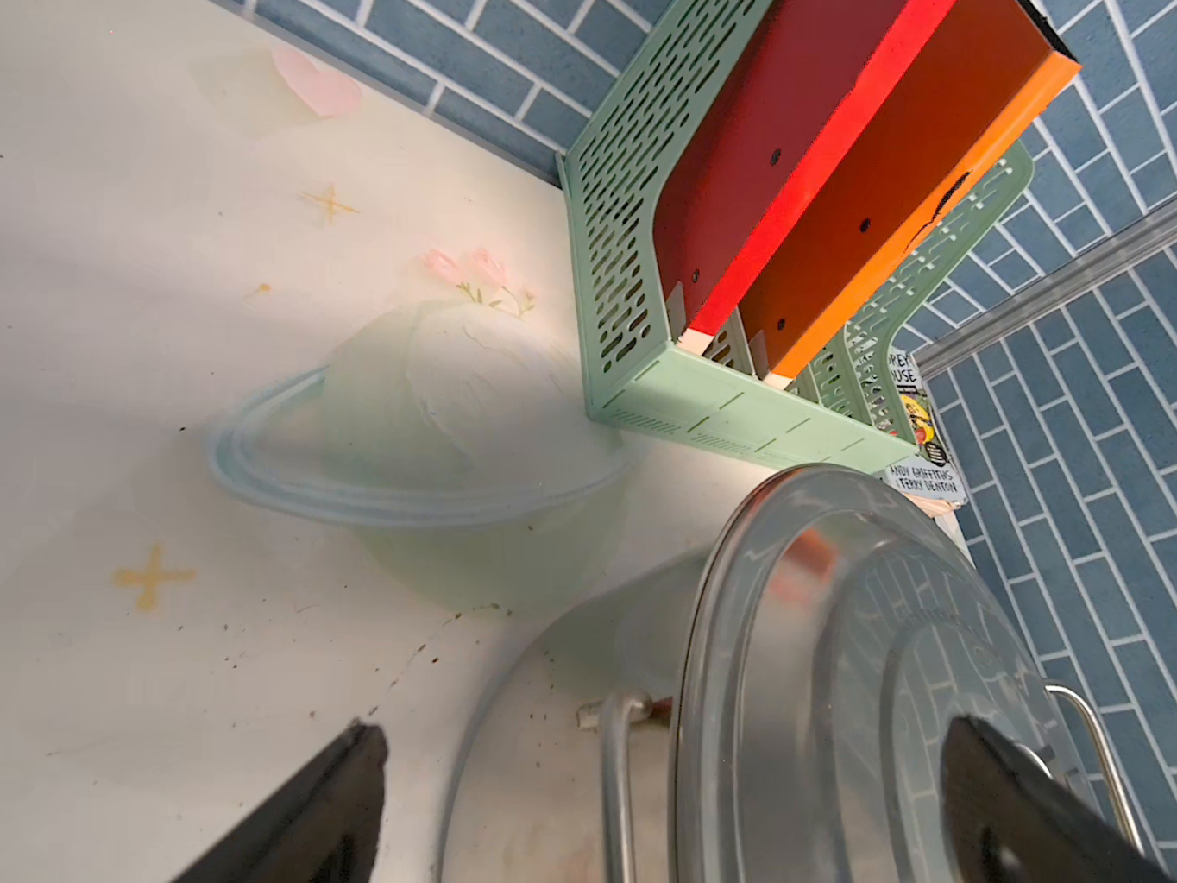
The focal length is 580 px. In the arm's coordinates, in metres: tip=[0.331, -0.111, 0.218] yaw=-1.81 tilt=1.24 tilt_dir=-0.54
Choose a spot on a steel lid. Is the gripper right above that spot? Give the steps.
Steel lid: pixel (852, 640)
Going straight down, the gripper lands at: (306, 820)
Offset right in the image ≈ 0.099 m
Offset up in the image ≈ 0.040 m
Image right, in the arm's axes = (cos(yaw), sin(yaw)) = (cos(-1.81), sin(-1.81)) = (-0.237, -0.972)
Image up, in the arm's axes = (-sin(yaw), cos(yaw)) = (0.972, -0.237)
Move = offset right · image right + offset up · image up = 0.099 · (-0.237, -0.972) + 0.040 · (0.972, -0.237) = (0.015, -0.106) m
Target = tip + move = (0.331, -0.111) + (0.015, -0.106) = (0.346, -0.217) m
Length of the move = √(0.015² + (-0.106)²) = 0.107 m
Lined up (within 0.02 m)? 0.107 ≥ 0.02, so no
